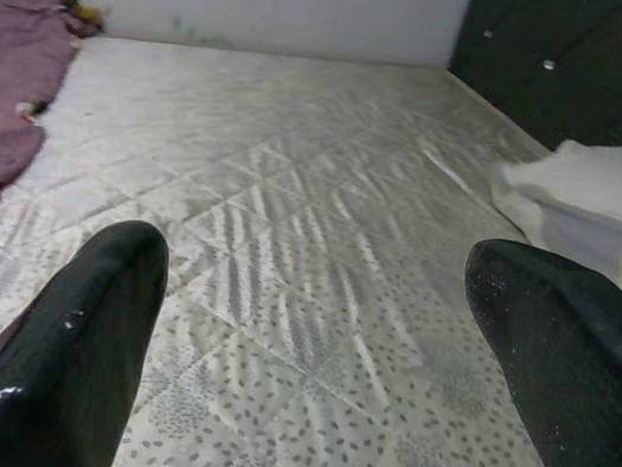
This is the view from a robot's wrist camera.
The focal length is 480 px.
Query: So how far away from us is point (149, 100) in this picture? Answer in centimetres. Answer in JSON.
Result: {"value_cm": 100.3}
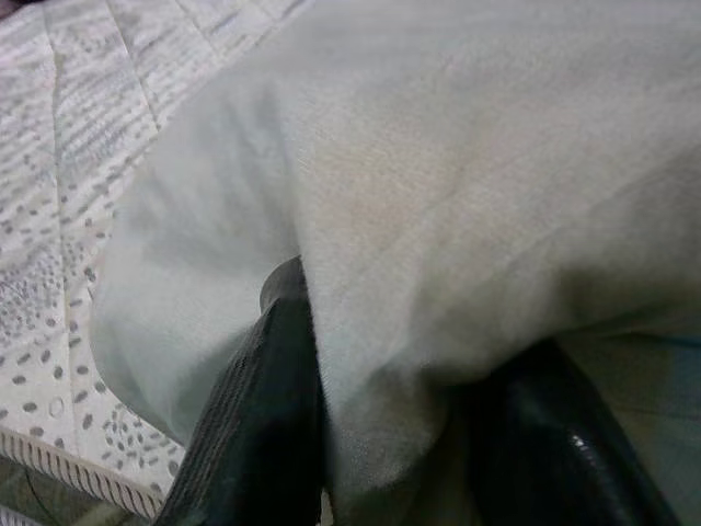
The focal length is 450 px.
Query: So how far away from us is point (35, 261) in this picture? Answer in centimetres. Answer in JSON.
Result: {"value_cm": 34.1}
